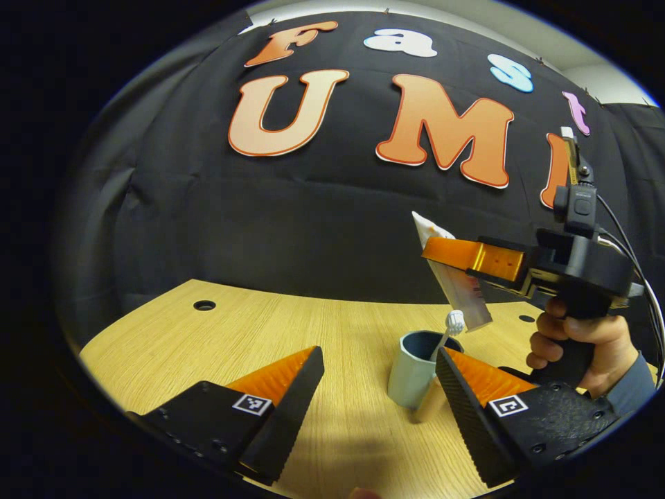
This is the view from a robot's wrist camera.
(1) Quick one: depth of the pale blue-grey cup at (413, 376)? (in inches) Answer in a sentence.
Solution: The depth of the pale blue-grey cup at (413, 376) is 8.2 in.
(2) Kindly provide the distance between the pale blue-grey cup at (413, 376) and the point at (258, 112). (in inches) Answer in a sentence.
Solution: The vector from the pale blue-grey cup at (413, 376) to the point at (258, 112) has a length of 28.0 in.
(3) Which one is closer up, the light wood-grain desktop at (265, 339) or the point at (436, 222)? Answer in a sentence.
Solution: From the camera's viewpoint, the closer of the light wood-grain desktop at (265, 339) and the point at (436, 222) is the light wood-grain desktop at (265, 339).
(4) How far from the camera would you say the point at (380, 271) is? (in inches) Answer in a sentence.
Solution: The distance from the camera to the point at (380, 271) is 22.2 in.
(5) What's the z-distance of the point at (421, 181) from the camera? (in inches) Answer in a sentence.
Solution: Measured from the camera, the point at (421, 181) is 19.4 in away.
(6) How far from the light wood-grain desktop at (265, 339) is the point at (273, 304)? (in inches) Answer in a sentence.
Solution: As the crow flies, the point at (273, 304) to the light wood-grain desktop at (265, 339) is 6.2 in.
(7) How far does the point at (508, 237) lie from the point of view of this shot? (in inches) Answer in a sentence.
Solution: The camera is separated from the point at (508, 237) by 20.1 in.
